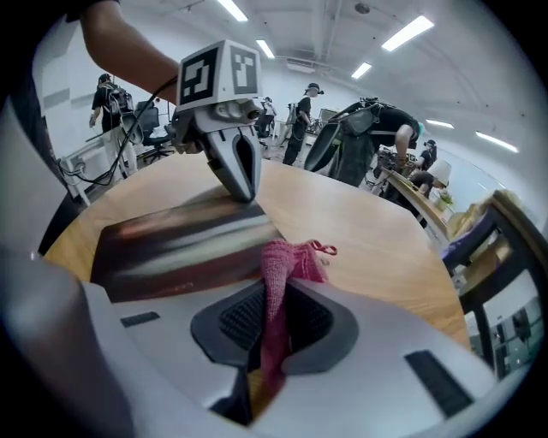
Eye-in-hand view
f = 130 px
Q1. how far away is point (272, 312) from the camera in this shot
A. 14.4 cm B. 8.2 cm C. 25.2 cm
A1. B. 8.2 cm

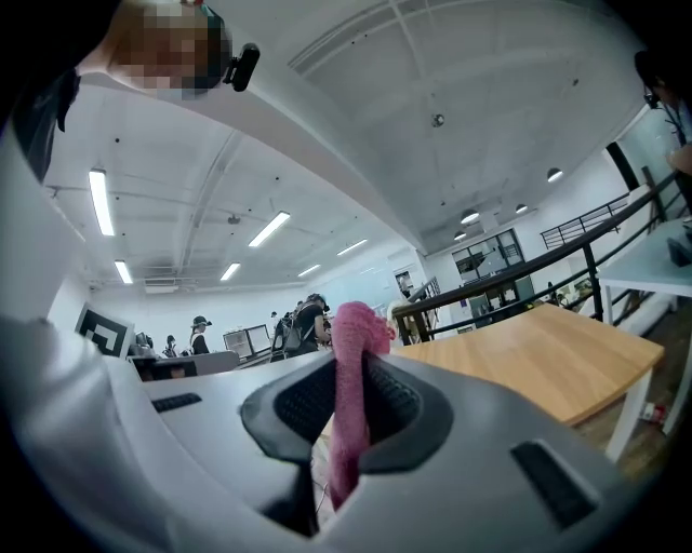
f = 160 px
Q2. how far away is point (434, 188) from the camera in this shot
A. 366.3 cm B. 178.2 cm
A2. A. 366.3 cm

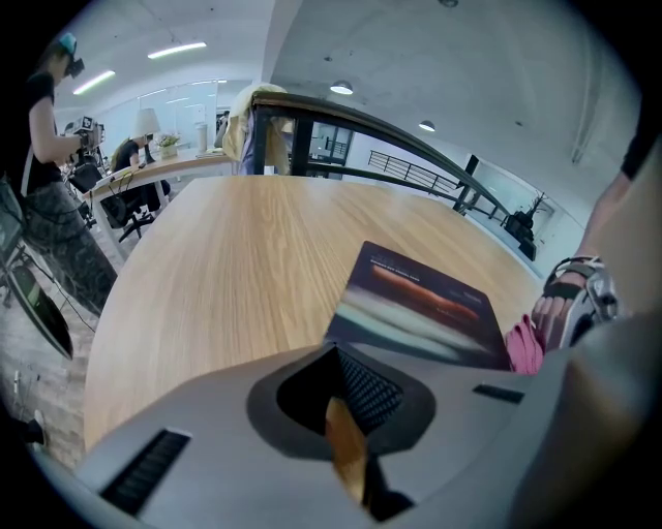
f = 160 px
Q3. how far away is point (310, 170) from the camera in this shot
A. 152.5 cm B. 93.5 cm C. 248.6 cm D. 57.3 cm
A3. D. 57.3 cm

